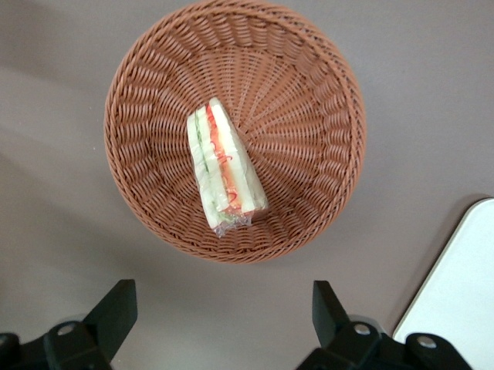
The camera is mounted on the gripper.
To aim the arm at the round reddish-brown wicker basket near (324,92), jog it 98 mm to the right and 131 mm up.
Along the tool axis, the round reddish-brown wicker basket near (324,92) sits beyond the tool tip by 194 mm.
